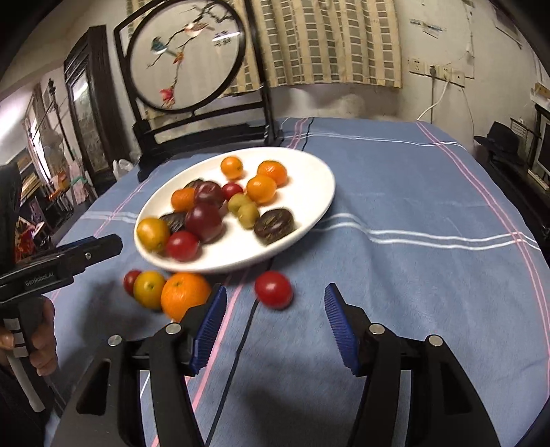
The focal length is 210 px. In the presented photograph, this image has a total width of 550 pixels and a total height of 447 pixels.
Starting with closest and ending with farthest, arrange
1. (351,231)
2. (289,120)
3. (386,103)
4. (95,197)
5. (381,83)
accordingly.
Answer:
1. (351,231)
2. (289,120)
3. (381,83)
4. (386,103)
5. (95,197)

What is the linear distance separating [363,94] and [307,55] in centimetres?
33.5

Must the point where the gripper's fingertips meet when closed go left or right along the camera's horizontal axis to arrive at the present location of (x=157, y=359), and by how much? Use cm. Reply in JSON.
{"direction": "left", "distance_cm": 4.1}

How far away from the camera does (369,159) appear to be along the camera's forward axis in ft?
1.090

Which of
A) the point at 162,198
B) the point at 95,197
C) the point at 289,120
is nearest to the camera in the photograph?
the point at 162,198

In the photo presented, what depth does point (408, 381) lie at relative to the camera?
9.6 centimetres

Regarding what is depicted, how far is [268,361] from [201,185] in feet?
0.654

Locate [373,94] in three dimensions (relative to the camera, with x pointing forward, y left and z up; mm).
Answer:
(793, -477, 682)

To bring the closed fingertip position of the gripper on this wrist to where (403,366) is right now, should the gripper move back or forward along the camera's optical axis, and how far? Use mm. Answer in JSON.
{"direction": "back", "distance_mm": 68}

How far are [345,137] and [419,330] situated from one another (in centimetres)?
42.3

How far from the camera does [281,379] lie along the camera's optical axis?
0.121 m

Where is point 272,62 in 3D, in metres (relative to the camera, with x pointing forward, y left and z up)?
(0.720, 0.016, 0.768)

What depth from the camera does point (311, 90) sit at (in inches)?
34.16

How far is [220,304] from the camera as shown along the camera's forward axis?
102 millimetres

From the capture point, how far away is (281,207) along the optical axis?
0.207m

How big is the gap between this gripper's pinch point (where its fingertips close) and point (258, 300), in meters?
0.051

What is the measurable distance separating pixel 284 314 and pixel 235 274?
0.064m

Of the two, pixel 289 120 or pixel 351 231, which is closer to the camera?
pixel 351 231

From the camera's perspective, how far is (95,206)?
0.393m

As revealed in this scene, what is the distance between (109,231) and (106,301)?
171 millimetres

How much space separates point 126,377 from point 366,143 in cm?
48.1

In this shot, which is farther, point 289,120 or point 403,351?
point 289,120

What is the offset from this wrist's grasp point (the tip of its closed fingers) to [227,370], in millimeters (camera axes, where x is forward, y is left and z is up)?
(1, 37, -64)

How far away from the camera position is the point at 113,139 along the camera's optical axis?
109.1cm

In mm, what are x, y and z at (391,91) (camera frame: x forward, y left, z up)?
(747, -564, 693)

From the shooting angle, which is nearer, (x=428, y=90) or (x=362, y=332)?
(x=362, y=332)

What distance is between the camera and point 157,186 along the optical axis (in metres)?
0.387
